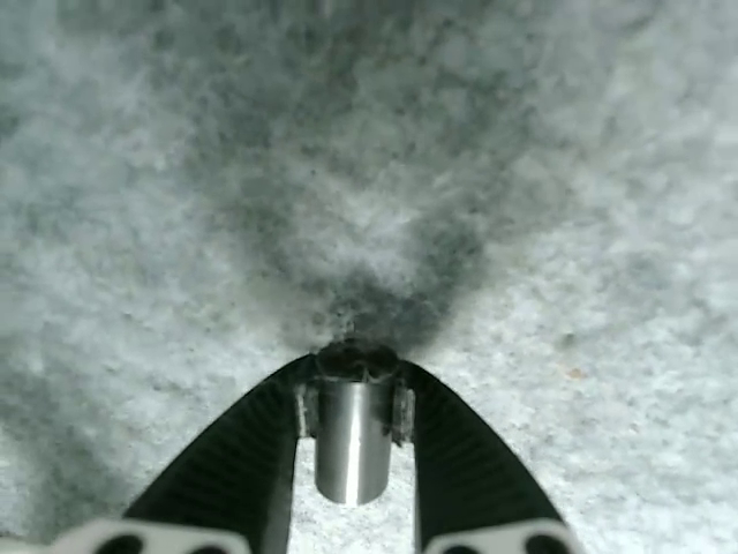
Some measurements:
Estimate the distance from the camera to point (364, 365).
A) 7.1 cm
B) 11.0 cm
-> B
Is point (439, 110) farther from the camera than point (466, 358), or is it the other way around?
A) point (466, 358)
B) point (439, 110)
-> A
Estimate how far point (364, 365) lies from point (439, 110) in the physical scene.
A) 7.8 cm
B) 5.3 cm
C) 3.7 cm
-> B
How far from the camera would you say point (363, 495) is?
A) 6.6 cm
B) 3.6 cm
C) 11.9 cm
-> C
Checking: how far is the sleeve @ (353, 449) from my camera right now?
A) 5.2 cm
B) 24.7 cm
C) 11.4 cm
-> C
Judging from the image, how far is the sleeve @ (353, 449) from point (363, 495)?
A) 6.5 cm
B) 3.0 cm
C) 1.4 cm
-> C
how far between point (40, 217) and point (347, 538)
A) 25.3 cm
B) 7.5 cm
C) 13.8 cm
-> C
Can you tell how far point (40, 217) is from the camera?
A) 6.8 cm
B) 12.5 cm
-> B
